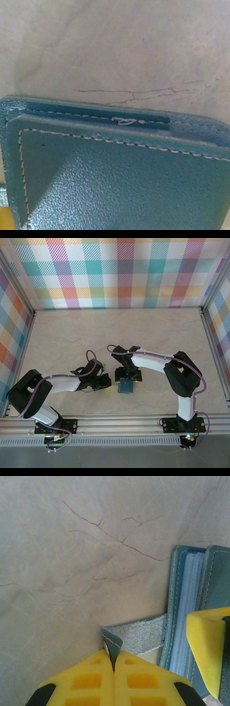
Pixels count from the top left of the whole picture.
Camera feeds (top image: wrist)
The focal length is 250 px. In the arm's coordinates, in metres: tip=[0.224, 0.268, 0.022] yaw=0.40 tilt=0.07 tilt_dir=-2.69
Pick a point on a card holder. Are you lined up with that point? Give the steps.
Card holder: pixel (128, 186)
Where the gripper would land: (122, 218)
Error right in the image ≈ 0.003 m
Error up in the image ≈ 0.022 m
Image right, in the arm's axes = (cos(yaw), sin(yaw)) = (cos(0.40), sin(0.40)) = (0.921, 0.389)
Image up, in the arm's axes = (-sin(yaw), cos(yaw)) = (-0.389, 0.921)
Move = error right × image right + error up × image up = 0.003 × (0.921, 0.389) + 0.022 × (-0.389, 0.921) = (-0.006, 0.021) m
Target = tip + move = (0.224, 0.268) + (-0.006, 0.021) = (0.218, 0.289) m
Distance to move = √((-0.006)² + 0.021²) = 0.022 m
Lined up (within 0.02 m)? 0.022 ≥ 0.02, so no
